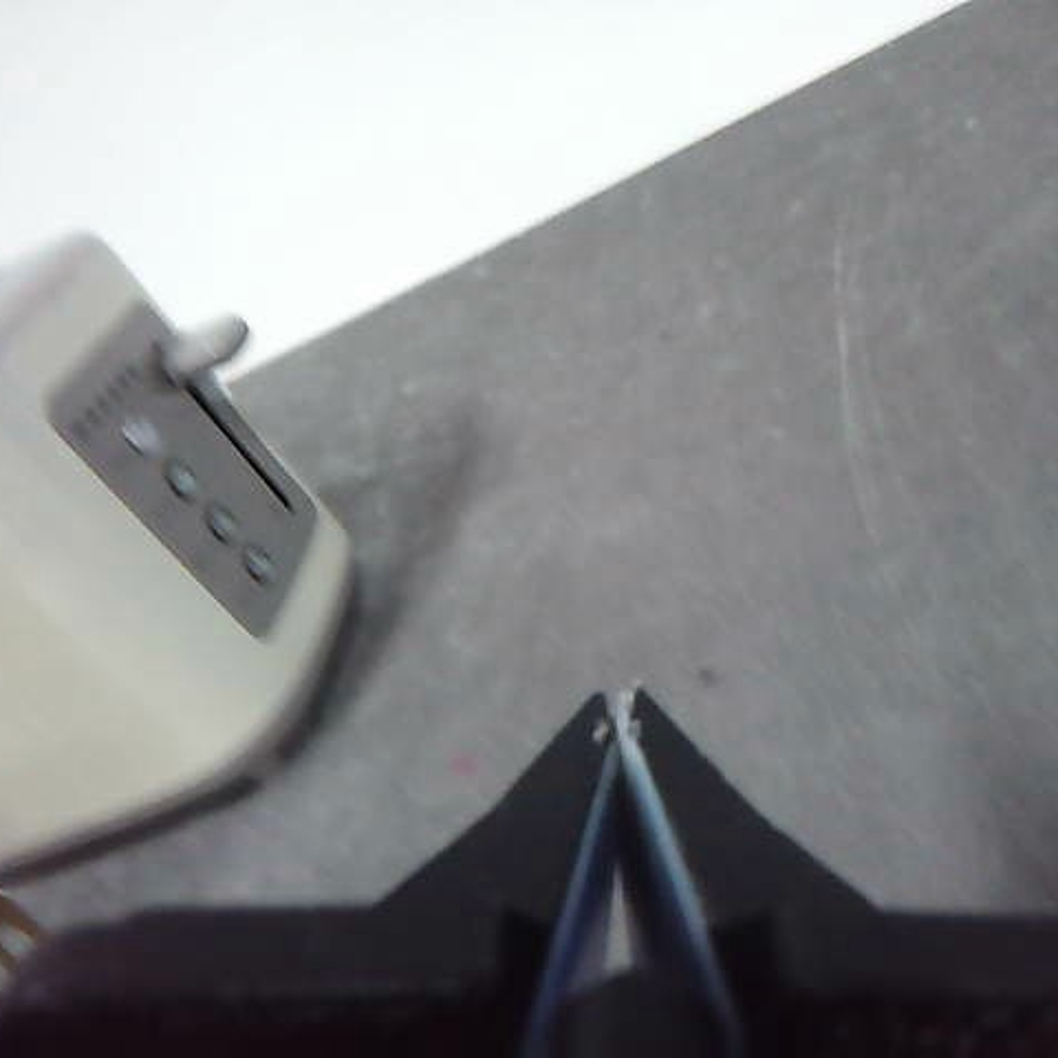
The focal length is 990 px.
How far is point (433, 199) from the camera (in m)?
0.72
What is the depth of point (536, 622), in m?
0.37
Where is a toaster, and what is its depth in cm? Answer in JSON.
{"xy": [124, 578], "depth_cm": 32.3}
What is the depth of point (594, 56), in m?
0.67
